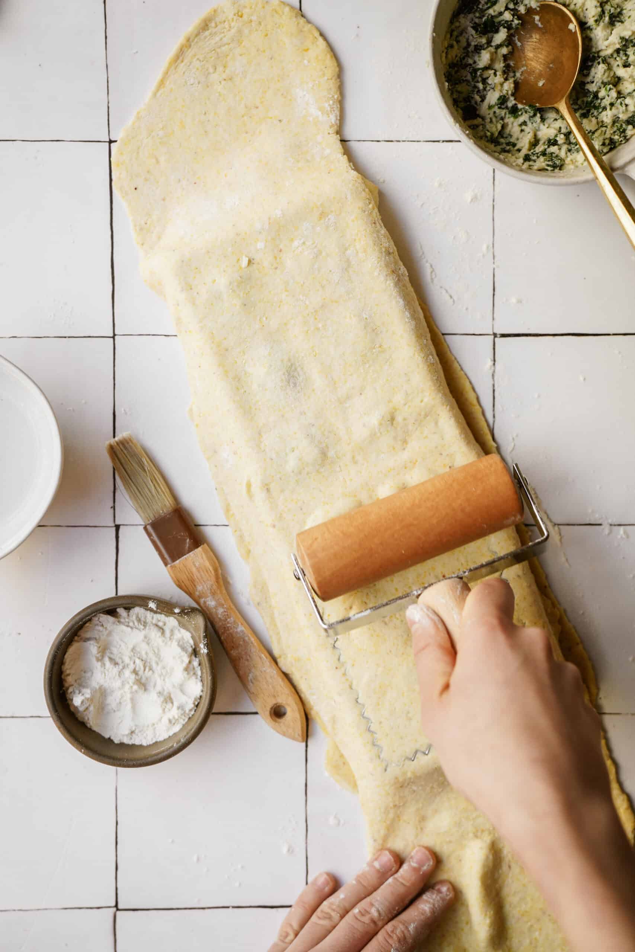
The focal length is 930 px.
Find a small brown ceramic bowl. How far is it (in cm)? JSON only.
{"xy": [105, 743], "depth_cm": 49.8}
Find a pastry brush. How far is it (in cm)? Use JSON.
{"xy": [206, 585], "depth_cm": 51.3}
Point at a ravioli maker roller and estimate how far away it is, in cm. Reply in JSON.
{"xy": [415, 535], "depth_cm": 44.4}
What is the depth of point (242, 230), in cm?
49.4
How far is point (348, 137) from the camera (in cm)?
51.2
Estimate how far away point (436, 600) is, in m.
0.428
